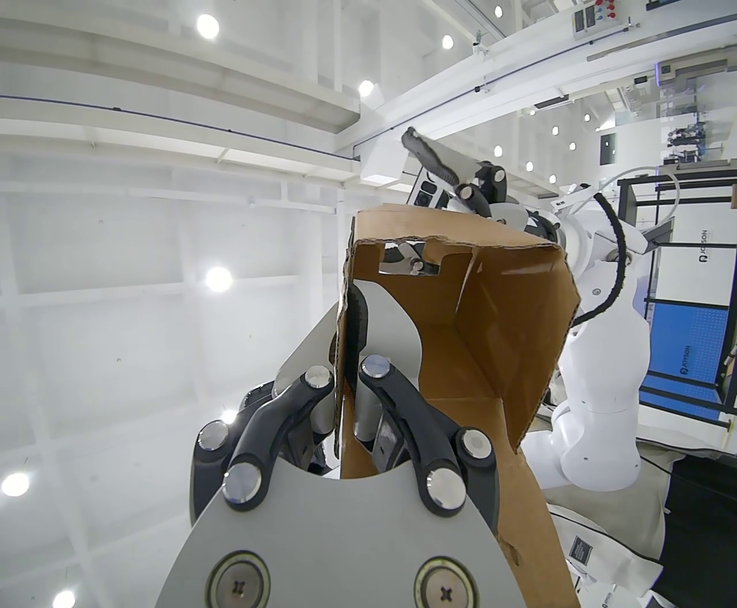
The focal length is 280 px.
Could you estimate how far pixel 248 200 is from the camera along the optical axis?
457.7 centimetres

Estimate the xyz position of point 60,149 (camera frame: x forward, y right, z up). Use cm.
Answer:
(315.1, -362.0, 184.1)

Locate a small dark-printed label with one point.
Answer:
(579,550)

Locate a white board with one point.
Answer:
[705,249]

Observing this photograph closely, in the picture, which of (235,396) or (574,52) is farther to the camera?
(235,396)

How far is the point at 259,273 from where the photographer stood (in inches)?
191.19

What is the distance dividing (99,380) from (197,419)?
1551mm

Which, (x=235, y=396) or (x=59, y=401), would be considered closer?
(x=59, y=401)

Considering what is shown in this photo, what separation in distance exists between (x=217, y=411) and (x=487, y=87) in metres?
6.390

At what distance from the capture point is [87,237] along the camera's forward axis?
3513mm

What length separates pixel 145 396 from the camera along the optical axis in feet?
13.629

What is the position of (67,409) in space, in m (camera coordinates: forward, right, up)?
(3.575, -3.910, -1.514)

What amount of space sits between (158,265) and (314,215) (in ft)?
8.702

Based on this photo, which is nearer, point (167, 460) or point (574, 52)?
point (574, 52)

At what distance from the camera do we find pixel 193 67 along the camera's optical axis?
10.893 ft

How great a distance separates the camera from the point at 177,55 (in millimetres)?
3110

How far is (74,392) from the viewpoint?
361.0 cm

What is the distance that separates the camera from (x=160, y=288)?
13.338 ft

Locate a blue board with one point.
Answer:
[685, 362]

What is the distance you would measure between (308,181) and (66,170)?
3.325 metres

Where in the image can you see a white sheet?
(629, 490)
